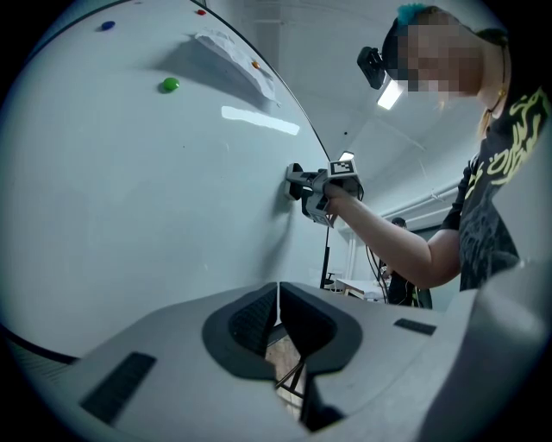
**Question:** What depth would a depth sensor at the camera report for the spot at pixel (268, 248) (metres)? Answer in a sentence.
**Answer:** Its depth is about 0.323 m.

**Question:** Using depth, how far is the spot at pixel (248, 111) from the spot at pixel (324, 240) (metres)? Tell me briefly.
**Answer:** 0.657 m or so.

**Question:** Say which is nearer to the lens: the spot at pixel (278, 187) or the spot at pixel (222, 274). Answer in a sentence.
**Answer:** It's the spot at pixel (222, 274).

